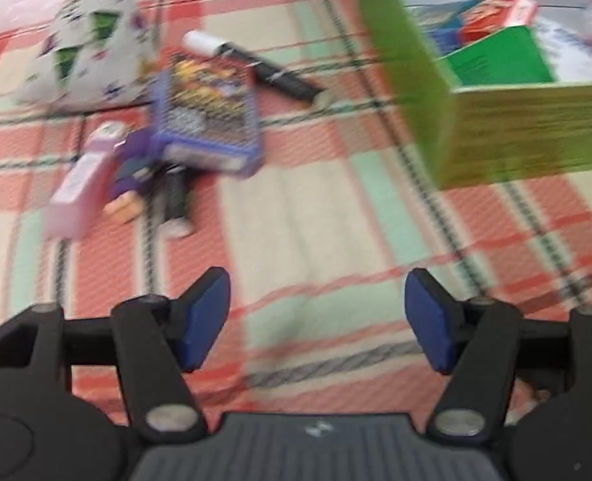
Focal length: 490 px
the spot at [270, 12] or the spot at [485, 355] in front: the spot at [485, 355]
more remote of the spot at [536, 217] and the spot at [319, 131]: the spot at [319, 131]
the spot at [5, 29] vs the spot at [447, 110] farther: the spot at [5, 29]
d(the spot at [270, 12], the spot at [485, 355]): 36.4cm
